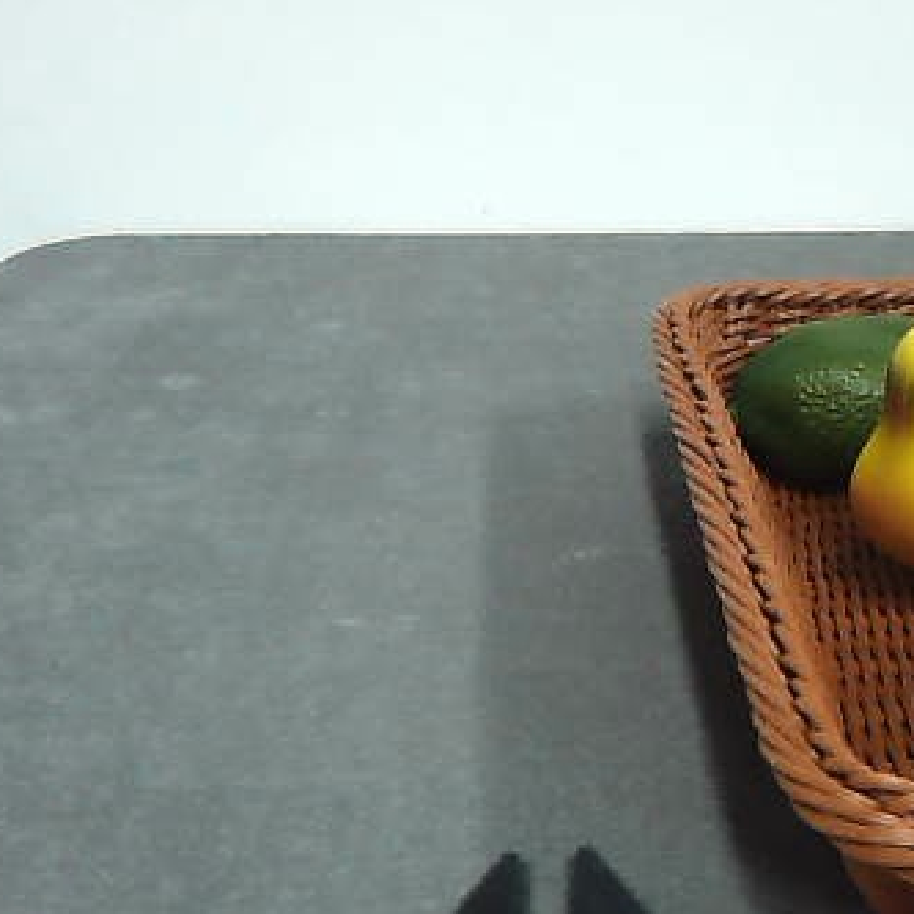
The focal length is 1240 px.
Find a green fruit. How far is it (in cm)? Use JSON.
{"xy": [808, 396], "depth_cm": 40.0}
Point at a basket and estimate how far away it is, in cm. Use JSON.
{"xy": [868, 657], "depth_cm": 34.3}
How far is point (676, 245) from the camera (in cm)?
70.2
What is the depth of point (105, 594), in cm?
39.0
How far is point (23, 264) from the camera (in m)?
0.678
